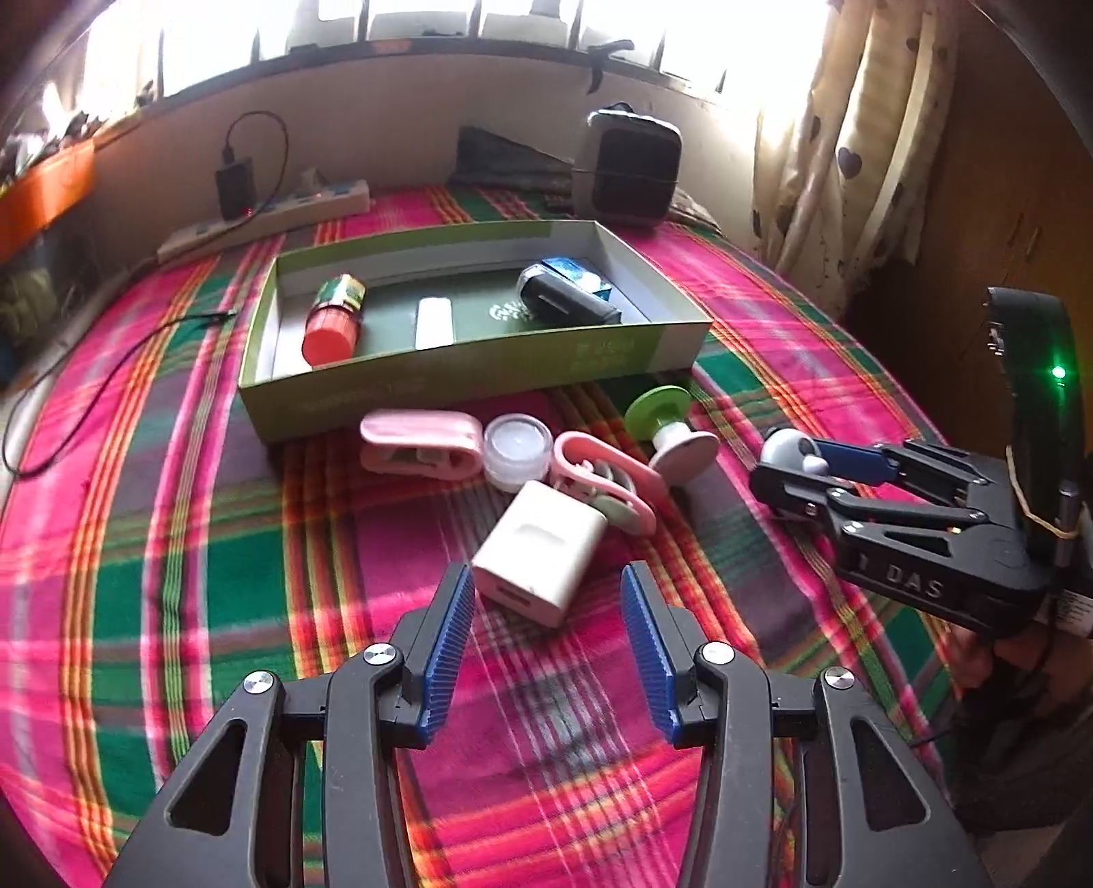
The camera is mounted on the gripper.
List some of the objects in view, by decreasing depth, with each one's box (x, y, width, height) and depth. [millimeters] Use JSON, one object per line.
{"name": "black speaker", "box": [572, 109, 110, 118], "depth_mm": 350}
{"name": "white power strip", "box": [156, 180, 215, 86], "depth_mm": 323}
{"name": "blue small box", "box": [542, 257, 70, 44], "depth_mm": 256}
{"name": "white rectangular plastic piece", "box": [415, 297, 39, 53], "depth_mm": 212}
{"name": "green and pink suction holder", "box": [624, 386, 95, 100], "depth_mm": 178}
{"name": "green cardboard box lid", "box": [238, 220, 473, 223], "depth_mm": 174}
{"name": "small clear round container", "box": [483, 414, 70, 80], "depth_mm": 159}
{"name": "pink plastic clip", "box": [550, 431, 119, 105], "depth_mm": 159}
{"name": "pink plastic clip", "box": [360, 409, 123, 73], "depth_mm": 150}
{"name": "white power adapter", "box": [471, 481, 136, 147], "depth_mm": 127}

